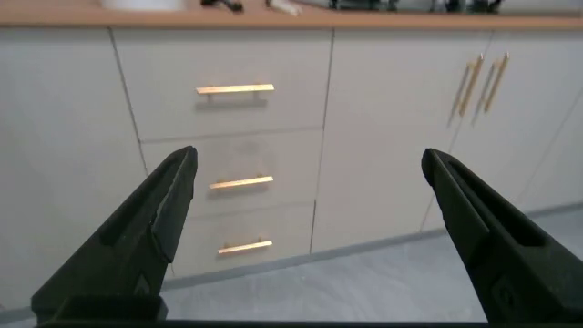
What distance is pixel column 139, row 83 from the camera at? (in centimetres) Return JSON.
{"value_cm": 53.1}
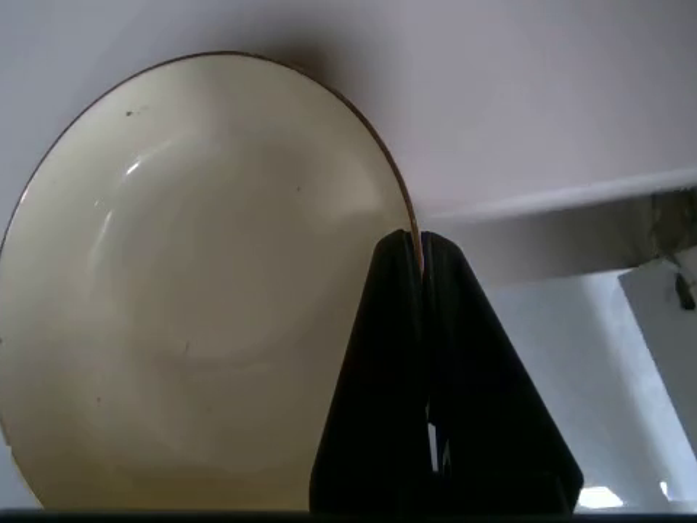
What distance is pixel column 235, row 327 from the camera at? (in centimetres) Return JSON.
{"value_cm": 17.3}
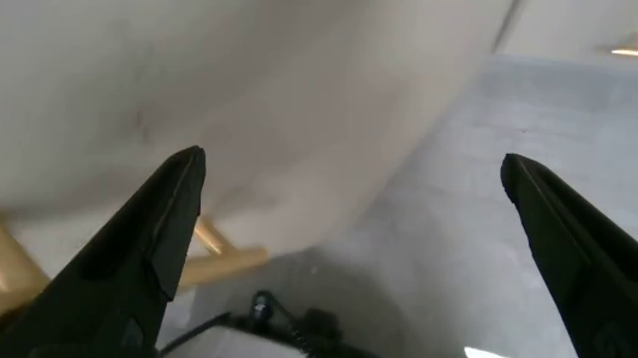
What distance is pixel column 496, row 274 from the camera at? (in centimetres) Return JSON.
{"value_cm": 68.5}
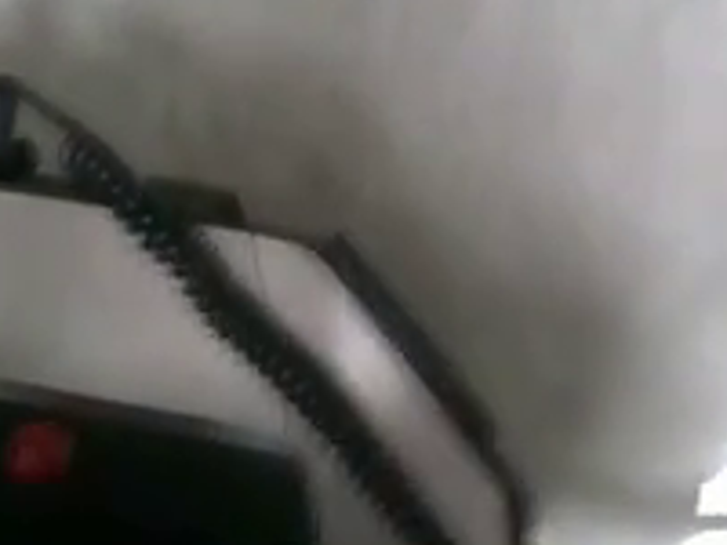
What distance is pixel column 89, row 481 from the camera at? (in centimetres) Return JSON.
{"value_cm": 54.3}
